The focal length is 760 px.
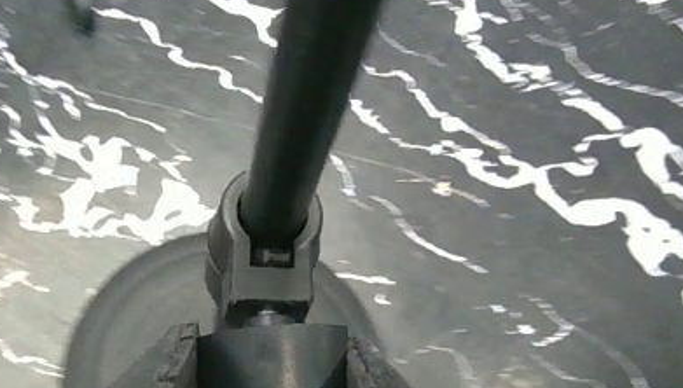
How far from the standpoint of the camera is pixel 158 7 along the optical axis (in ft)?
1.091

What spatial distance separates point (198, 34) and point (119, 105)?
49 mm

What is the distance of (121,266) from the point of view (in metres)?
0.278

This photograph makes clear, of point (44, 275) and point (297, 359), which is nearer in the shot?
point (297, 359)

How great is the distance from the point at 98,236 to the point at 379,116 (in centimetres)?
12.8

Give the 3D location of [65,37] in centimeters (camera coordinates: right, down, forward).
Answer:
(-11.7, -6.6, 31.7)

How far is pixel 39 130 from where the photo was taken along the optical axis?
29.6 cm

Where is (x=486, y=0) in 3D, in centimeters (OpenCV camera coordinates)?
(6.7, -9.0, 37.0)

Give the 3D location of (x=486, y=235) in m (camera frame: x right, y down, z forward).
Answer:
(0.059, 0.017, 0.315)

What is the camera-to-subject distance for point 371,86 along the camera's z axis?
0.336 m

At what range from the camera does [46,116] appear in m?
0.300

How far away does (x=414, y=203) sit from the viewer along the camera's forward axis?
315 mm

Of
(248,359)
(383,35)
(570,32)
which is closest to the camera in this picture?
(248,359)

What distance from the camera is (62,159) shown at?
0.960ft

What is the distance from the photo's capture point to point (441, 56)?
0.350 metres

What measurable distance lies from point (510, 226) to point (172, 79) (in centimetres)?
15.4

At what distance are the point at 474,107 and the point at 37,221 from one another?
7.49 inches

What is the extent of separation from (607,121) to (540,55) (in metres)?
0.043

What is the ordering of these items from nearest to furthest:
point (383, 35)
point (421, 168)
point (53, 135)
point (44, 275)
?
point (44, 275), point (53, 135), point (421, 168), point (383, 35)

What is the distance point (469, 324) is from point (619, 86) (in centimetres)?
14.3

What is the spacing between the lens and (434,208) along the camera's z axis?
31.6 centimetres

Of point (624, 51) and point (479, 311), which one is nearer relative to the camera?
point (479, 311)
